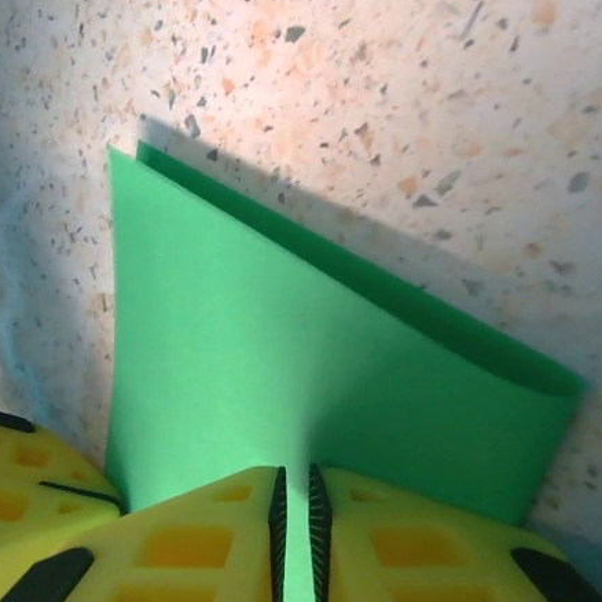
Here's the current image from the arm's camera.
Compute the x-y correction (gripper frame, no approach) needed to point the gripper at the green sheet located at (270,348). left 0.005 m, up 0.021 m
What is the remaining forward travel for the fingers to reach the green sheet? approx. 0.014 m
